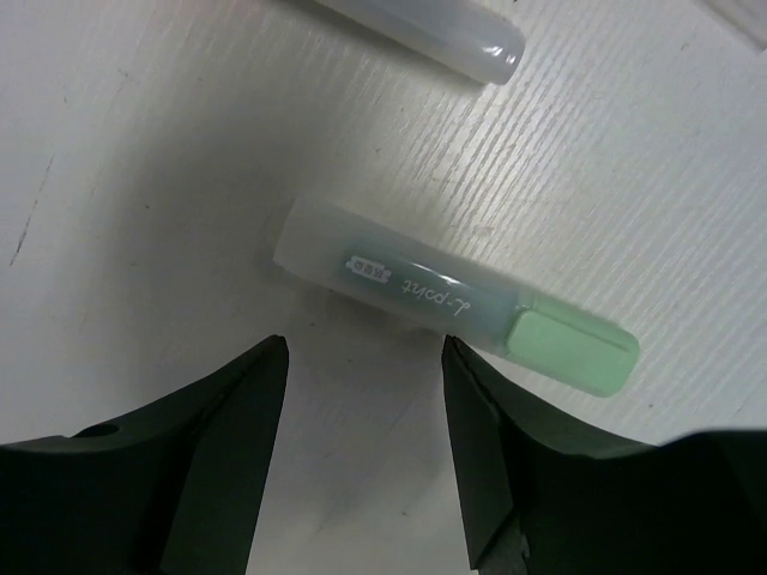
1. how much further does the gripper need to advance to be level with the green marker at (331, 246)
1.8 cm
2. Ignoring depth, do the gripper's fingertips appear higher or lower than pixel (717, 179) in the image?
lower
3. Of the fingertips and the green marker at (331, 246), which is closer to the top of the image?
the green marker at (331, 246)
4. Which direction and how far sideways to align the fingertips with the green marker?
left 0.9 cm
